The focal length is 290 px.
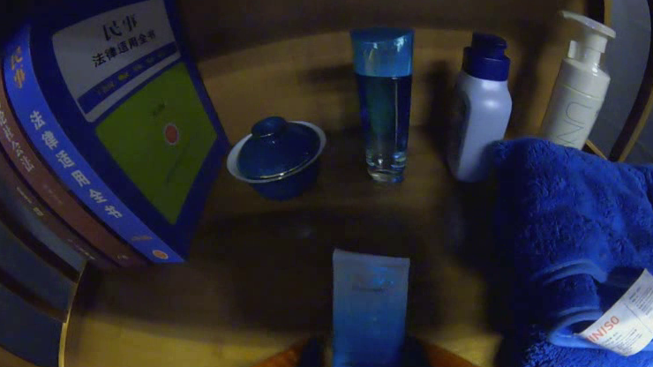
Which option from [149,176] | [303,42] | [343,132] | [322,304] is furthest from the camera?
[343,132]

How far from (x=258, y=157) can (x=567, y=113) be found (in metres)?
0.23

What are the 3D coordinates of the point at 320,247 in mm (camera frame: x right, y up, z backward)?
(-4, -48, -188)

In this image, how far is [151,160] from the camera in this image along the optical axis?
193 mm

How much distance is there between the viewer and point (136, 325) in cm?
15.9

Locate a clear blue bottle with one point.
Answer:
[383,103]

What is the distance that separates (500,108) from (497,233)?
92mm

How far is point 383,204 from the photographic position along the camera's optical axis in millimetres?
208

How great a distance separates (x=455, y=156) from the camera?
20.0cm

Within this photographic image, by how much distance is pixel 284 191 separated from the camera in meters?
0.21

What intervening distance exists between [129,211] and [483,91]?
239mm

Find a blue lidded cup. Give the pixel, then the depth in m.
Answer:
[275,156], 0.191 m

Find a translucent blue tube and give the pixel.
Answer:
(370, 297)

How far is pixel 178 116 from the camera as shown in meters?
0.23

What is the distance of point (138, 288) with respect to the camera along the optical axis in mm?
186

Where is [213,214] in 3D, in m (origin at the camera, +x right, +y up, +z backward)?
(-0.099, -0.028, -0.236)

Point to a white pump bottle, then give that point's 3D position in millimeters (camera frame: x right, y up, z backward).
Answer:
(578, 85), at (171, 94, -135)

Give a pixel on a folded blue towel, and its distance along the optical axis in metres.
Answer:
(602,253), 0.070 metres

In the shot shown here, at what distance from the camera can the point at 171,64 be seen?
0.21 meters

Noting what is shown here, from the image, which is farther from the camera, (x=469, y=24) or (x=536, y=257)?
(x=469, y=24)

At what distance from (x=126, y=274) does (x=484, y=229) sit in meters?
0.29

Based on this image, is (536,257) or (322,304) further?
(322,304)

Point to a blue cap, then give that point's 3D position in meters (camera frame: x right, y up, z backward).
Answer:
(486, 64), at (0.088, 0.084, -0.137)
